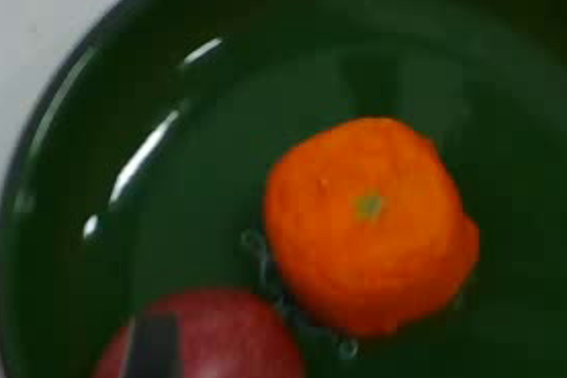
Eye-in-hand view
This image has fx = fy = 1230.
Prompt: From this photo, how wide is the orange?
(1) 4.5 inches
(2) 9.3 inches
(3) 1.1 inches
(4) 2.2 inches
Response: (4) 2.2 inches

